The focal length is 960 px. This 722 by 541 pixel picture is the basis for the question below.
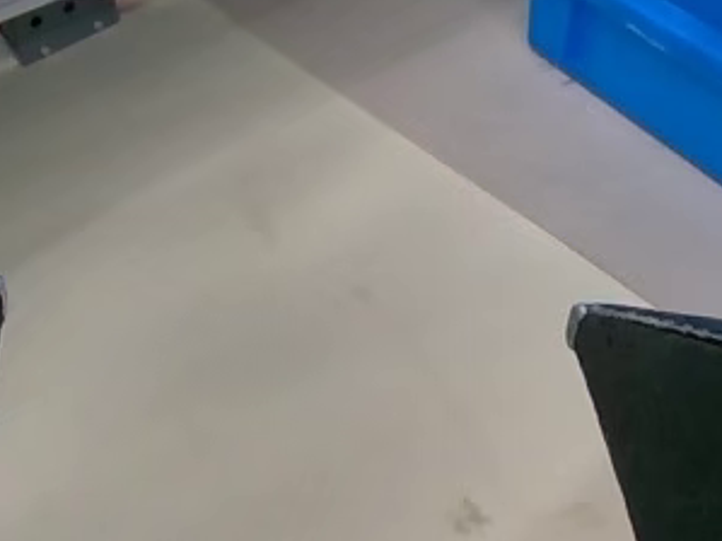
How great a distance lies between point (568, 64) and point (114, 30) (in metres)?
0.218

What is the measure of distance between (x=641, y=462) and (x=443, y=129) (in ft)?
1.112

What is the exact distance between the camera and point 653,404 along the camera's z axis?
0.093 meters

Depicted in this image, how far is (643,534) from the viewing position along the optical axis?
95mm

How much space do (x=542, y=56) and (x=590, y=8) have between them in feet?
0.178

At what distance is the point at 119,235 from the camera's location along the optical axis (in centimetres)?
36.8

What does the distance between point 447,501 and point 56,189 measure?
0.209 meters

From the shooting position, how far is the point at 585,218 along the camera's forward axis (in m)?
0.385

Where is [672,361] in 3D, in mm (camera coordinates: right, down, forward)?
(28, 8, 90)

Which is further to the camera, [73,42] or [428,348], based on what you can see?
[73,42]

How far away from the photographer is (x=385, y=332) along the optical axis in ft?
1.101

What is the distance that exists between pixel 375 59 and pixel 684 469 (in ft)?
1.287

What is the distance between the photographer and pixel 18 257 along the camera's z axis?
1.170 ft

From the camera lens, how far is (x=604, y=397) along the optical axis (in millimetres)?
103

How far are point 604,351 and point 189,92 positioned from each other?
0.363 meters

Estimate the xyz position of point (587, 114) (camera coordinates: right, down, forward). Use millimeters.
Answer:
(97, -68, 431)

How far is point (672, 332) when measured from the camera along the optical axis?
9.0 cm

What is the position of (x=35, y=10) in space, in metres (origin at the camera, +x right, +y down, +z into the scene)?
(-0.149, -0.119, 0.421)

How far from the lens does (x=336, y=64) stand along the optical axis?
1.500 feet
